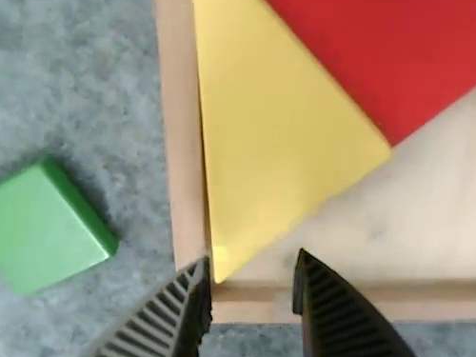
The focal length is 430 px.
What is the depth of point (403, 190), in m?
0.13
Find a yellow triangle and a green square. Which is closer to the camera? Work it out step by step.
Yellow triangle: pixel (276, 130), depth ≈ 11.2 cm
Green square: pixel (33, 227), depth ≈ 13.5 cm
Depths: 11.2 < 13.5
Closer: yellow triangle
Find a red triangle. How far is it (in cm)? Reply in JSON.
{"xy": [409, 45], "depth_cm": 10.2}
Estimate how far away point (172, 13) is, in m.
0.10
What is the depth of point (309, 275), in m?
0.12
